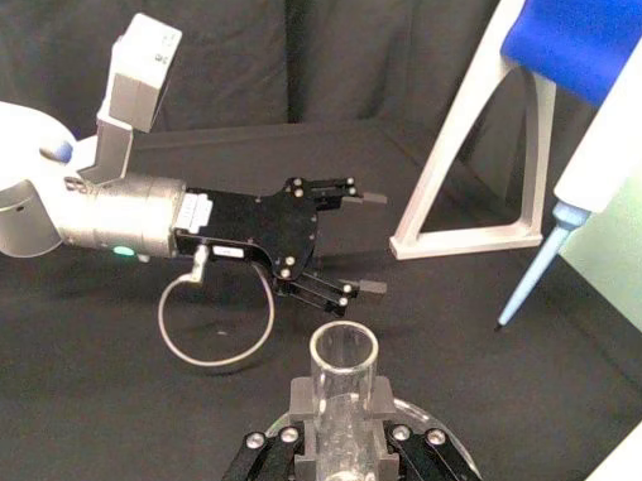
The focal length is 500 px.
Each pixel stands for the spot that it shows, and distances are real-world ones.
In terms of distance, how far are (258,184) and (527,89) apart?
12.67 inches

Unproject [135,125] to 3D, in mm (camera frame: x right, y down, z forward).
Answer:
(-95, -59, 251)

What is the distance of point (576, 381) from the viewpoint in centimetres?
39.4

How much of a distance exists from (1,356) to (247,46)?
0.490 meters

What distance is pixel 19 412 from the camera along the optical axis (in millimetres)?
343

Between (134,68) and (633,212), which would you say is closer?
(134,68)

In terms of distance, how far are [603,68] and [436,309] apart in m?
0.234

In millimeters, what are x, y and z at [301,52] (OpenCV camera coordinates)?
(-29, -272, 715)

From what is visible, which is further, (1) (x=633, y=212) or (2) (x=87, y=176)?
(1) (x=633, y=212)

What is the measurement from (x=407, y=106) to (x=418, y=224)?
36.0 centimetres

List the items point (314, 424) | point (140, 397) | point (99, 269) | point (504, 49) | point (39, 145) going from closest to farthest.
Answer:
point (314, 424) < point (39, 145) < point (140, 397) < point (504, 49) < point (99, 269)

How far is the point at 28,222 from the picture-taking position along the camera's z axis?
0.331m

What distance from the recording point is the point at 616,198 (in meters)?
0.787

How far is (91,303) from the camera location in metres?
0.433

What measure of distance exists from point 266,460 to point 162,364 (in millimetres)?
277

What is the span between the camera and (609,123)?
26.7 centimetres

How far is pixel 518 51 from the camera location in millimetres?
384

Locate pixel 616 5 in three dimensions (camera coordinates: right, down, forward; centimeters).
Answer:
(17.8, -14.2, 30.5)

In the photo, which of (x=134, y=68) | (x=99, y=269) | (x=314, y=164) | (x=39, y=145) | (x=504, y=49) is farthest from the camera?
(x=314, y=164)

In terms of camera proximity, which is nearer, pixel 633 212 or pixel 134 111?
pixel 134 111

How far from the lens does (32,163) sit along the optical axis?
314 mm

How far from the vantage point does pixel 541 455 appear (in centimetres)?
34.3

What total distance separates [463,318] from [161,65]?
0.332 m
